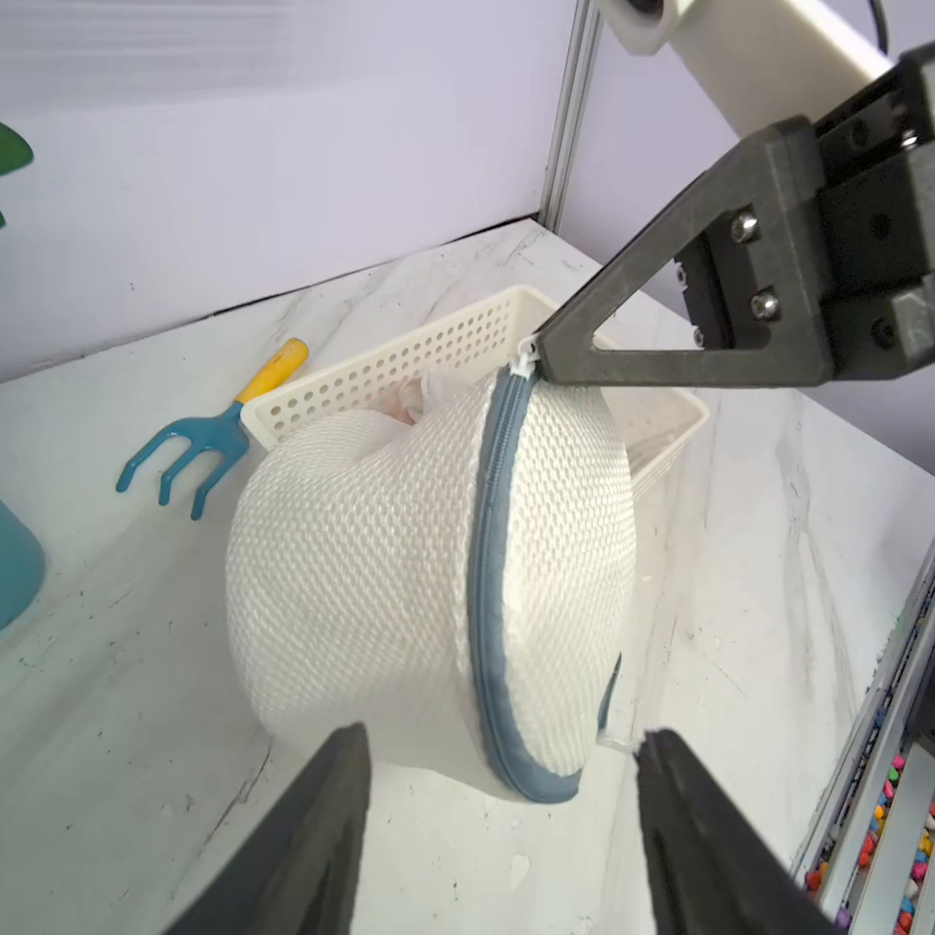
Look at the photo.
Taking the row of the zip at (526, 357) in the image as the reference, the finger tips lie below it.
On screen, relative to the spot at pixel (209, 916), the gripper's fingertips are higher.
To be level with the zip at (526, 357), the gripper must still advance 9.3 centimeters.
